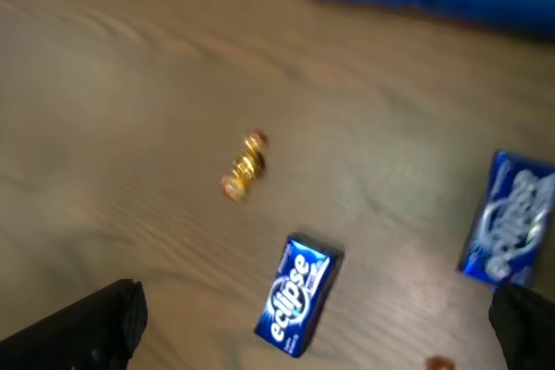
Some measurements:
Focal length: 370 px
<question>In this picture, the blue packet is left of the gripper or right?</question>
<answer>left</answer>
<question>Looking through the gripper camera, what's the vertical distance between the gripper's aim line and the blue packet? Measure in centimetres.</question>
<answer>down by 12</answer>
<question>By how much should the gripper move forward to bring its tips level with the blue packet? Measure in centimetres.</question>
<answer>11</answer>
